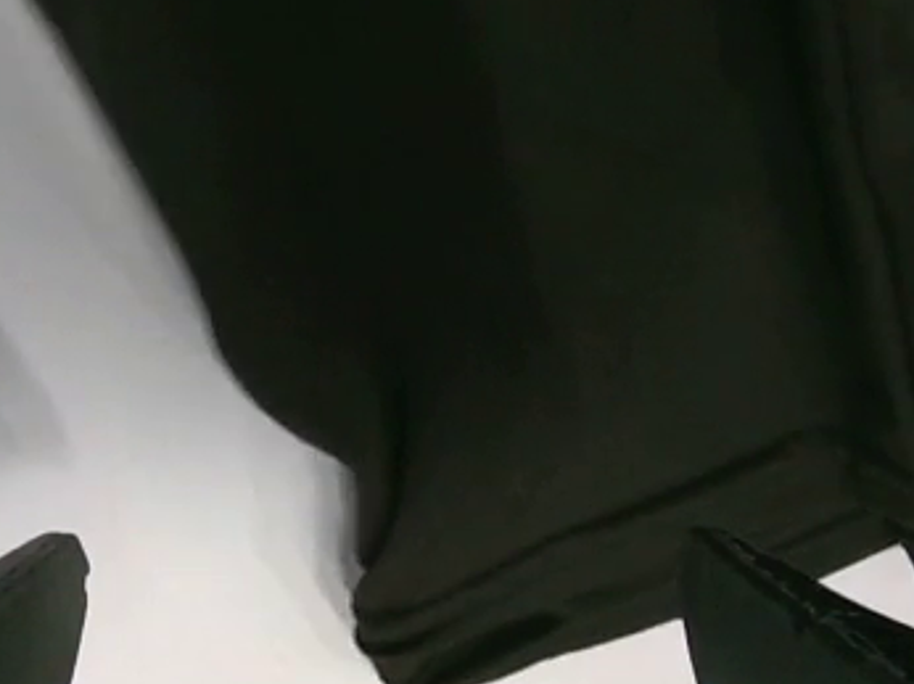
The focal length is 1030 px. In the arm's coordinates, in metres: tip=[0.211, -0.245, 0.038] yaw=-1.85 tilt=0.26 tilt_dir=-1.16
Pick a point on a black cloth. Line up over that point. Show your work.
Black cloth: at (648, 165)
Where the gripper would land: (360, 462)
Offset right in the picture ≈ 0.042 m
Offset up in the picture ≈ 0.044 m
Picture right, in the arm's axes = (cos(yaw), sin(yaw)) = (cos(-1.85), sin(-1.85)) = (-0.276, -0.961)
Picture up, in the arm's axes = (-sin(yaw), cos(yaw)) = (0.961, -0.276)
Move = offset right × picture right + offset up × picture up = 0.042 × (-0.276, -0.961) + 0.044 × (0.961, -0.276) = (0.031, -0.053) m
Goal = tip + move = (0.211, -0.245) + (0.031, -0.053) = (0.242, -0.298) m
Length of the move = √(0.031² + (-0.053)²) = 0.061 m
Lined up already (within 0.02 m)? 0.061 ≥ 0.02, so no
